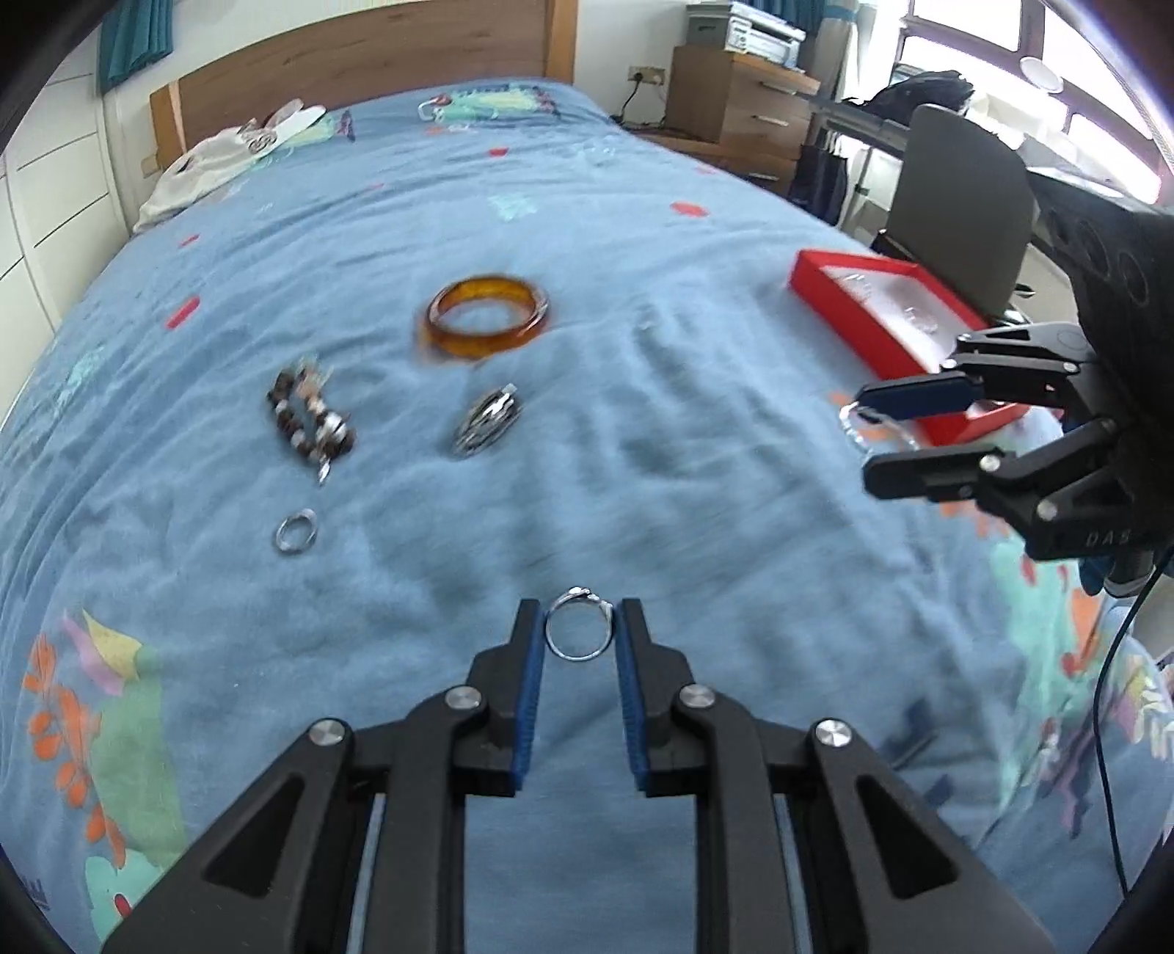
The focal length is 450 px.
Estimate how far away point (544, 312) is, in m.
0.261
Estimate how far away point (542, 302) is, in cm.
26.4
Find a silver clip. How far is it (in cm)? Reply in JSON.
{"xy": [487, 425], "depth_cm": 21.0}
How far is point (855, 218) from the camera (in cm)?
141.3
